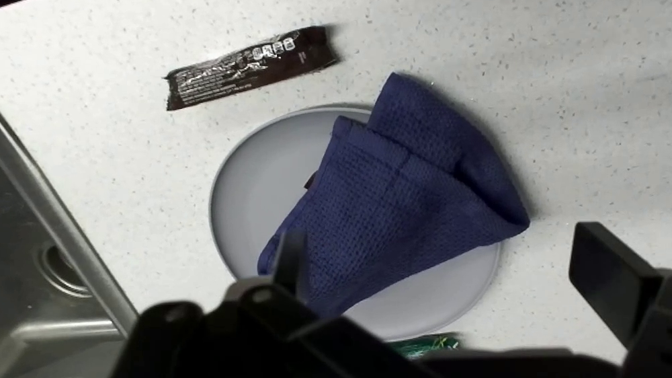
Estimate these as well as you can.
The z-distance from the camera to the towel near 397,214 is 37.5 centimetres.
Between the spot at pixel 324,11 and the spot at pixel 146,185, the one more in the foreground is the spot at pixel 324,11.
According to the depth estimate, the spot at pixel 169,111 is 42.5 centimetres from the camera.
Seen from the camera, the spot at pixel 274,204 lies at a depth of 45.4 centimetres.
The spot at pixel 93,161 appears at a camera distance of 47.1 centimetres.
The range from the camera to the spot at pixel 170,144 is 44.3 centimetres.
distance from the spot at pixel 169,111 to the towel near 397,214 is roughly 21.4 centimetres
